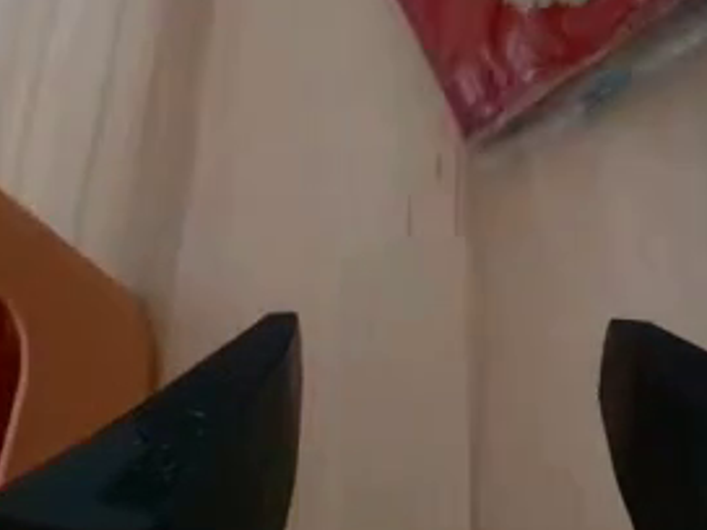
- How far away from the viewer does the point at (284, 494) sit?
- 9.6 cm
- Tell me the distance from the viewpoint to the point at (419, 113).
- 29.5 cm
- How far back from the lens is the point at (204, 279)?
- 30.4 cm
- I want to know how far the point at (549, 520) is from the camera.
- 23.4 cm
- Depth check: which is nearer the camera, the point at (580, 42) or the point at (243, 89)?
- The point at (580, 42)
